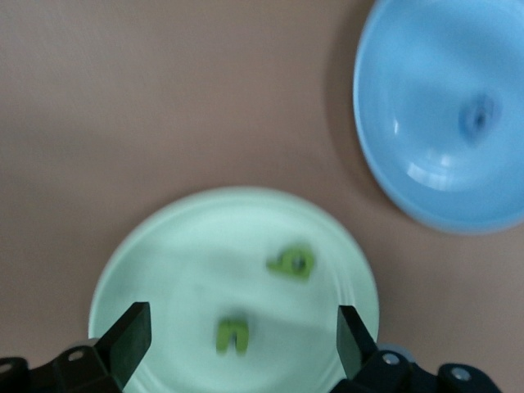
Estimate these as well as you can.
Relative to my fingers, the pale green plate at (147, 254) is on my left.
In my own camera frame, to point at the pale green plate at (147, 254) I have to go up.
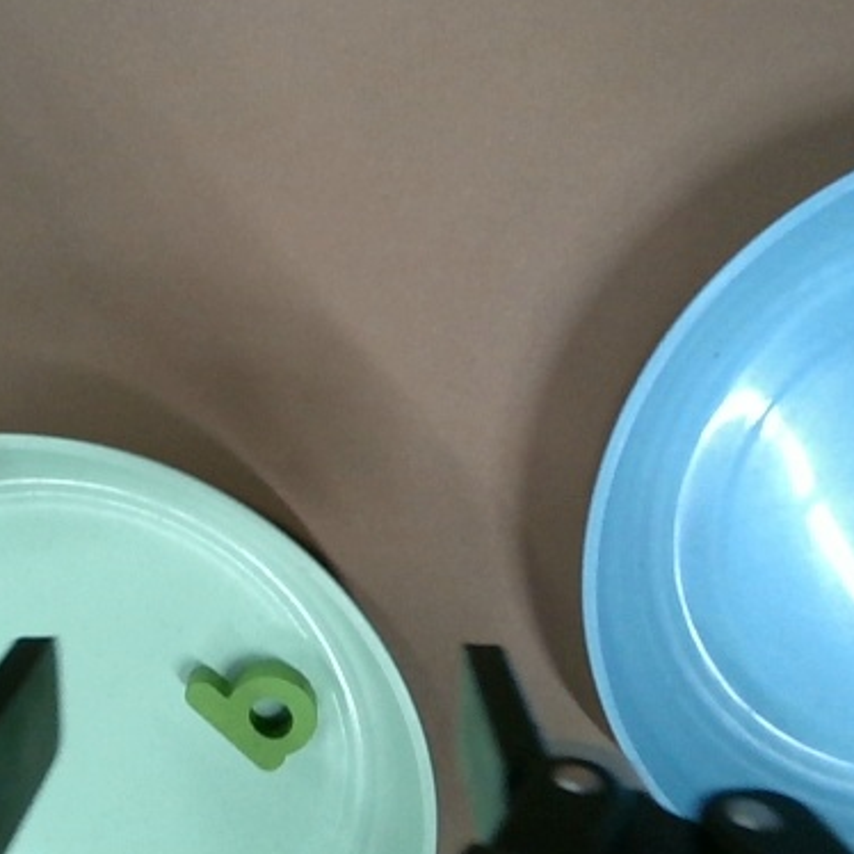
In my own camera frame, to point at the lime green letter at (259, 709) I have to go down.
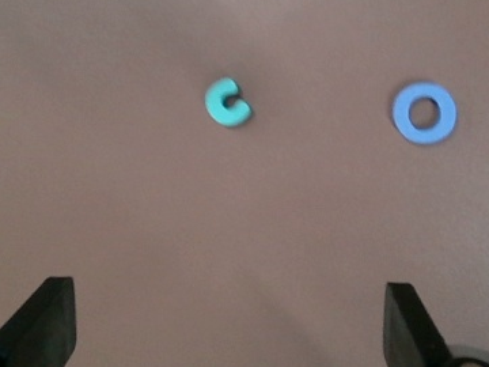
In my own camera frame, to point at the small teal letter at (227, 102) I have to go up.
